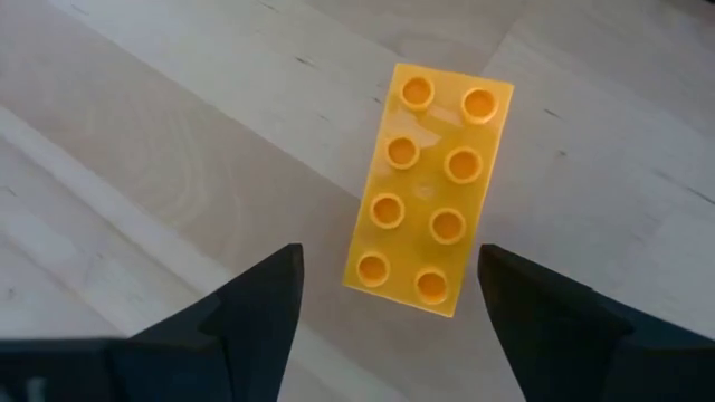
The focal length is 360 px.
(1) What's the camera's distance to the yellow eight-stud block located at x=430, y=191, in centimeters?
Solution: 9.4 cm
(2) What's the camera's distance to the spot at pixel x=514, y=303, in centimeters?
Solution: 8.5 cm
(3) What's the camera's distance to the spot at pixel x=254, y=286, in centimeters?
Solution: 7.7 cm
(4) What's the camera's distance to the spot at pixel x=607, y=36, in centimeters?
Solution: 10.5 cm
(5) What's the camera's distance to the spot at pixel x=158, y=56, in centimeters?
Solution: 13.3 cm
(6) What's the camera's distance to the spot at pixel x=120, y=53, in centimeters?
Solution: 13.6 cm
